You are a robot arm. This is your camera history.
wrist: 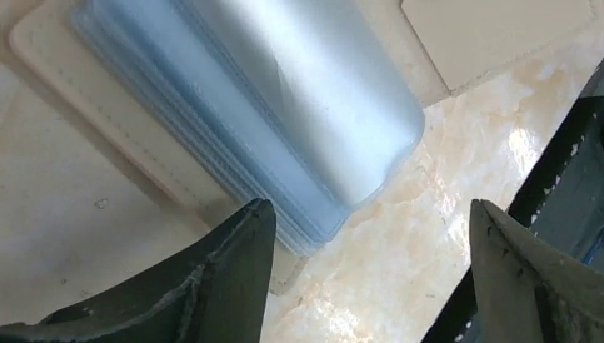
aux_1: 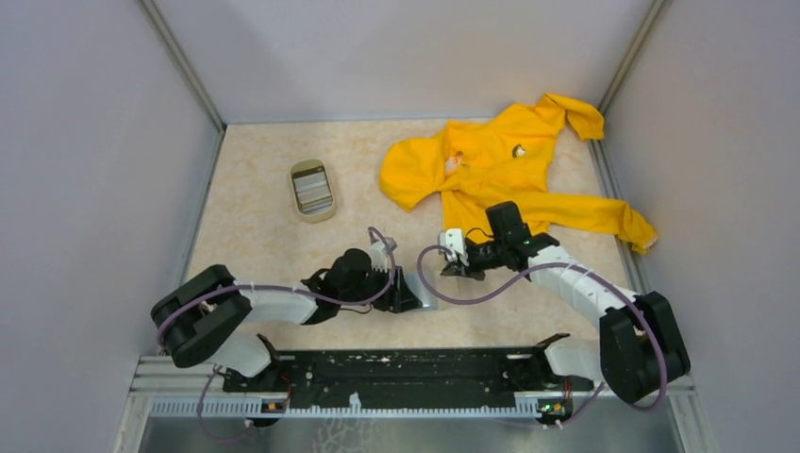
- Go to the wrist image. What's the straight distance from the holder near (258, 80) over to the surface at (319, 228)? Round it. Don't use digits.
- Two inches.
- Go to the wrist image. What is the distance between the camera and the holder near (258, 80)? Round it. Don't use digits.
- Six inches.
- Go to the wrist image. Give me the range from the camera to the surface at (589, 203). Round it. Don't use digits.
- Twelve inches.
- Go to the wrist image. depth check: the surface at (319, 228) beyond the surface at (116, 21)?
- Yes.
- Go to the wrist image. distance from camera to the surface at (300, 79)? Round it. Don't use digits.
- Six inches.
